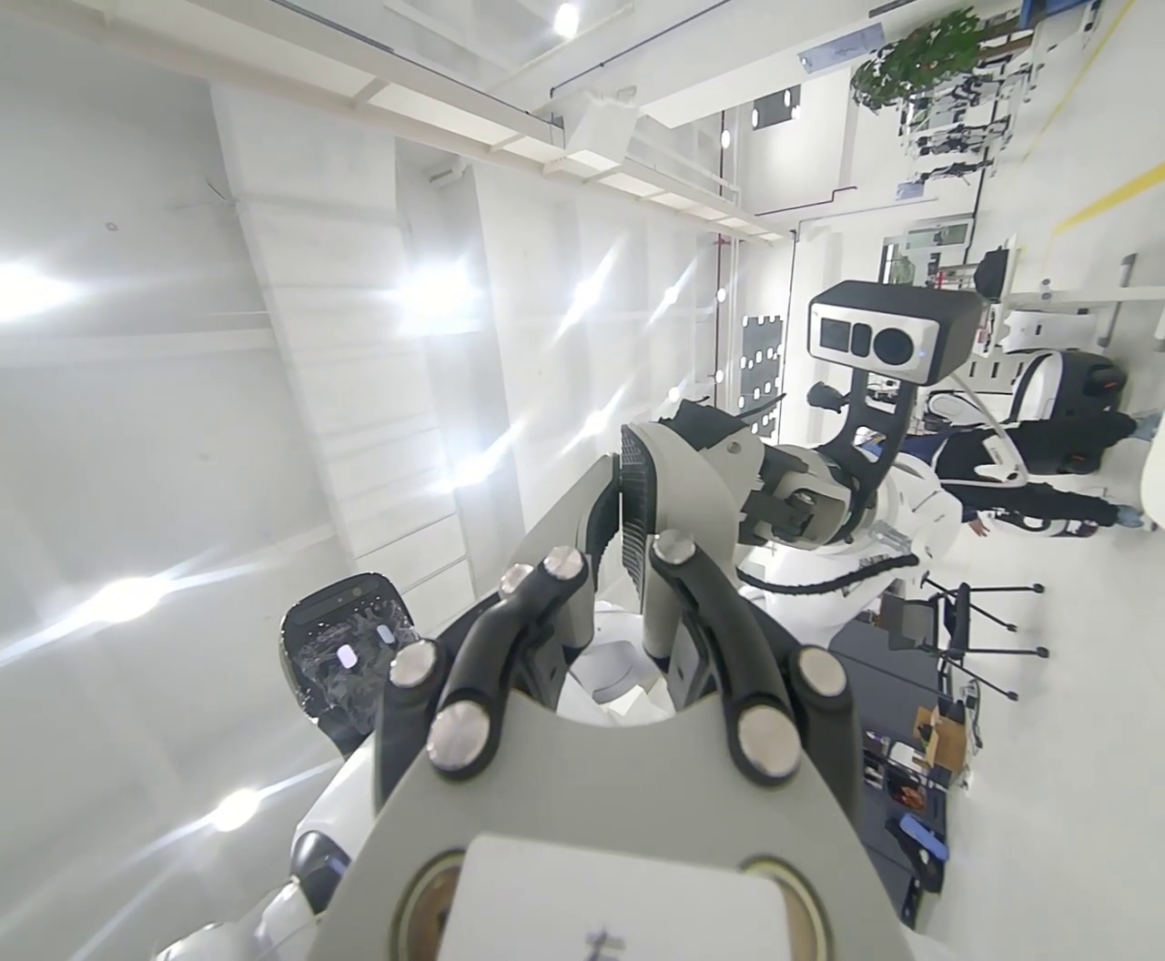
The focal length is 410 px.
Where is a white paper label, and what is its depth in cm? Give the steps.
Pixel: (528, 899)
Edges: (455, 898), (783, 898)
Size in pixels = 783 − 455 = 328 px
Actual size ≈ 3.9 cm
Depth = focal length × actual size / size in pixels = 410 × 3.9 / 328 = 4.9 cm
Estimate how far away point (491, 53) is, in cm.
289.4
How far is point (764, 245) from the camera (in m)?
6.899
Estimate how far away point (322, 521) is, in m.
3.254
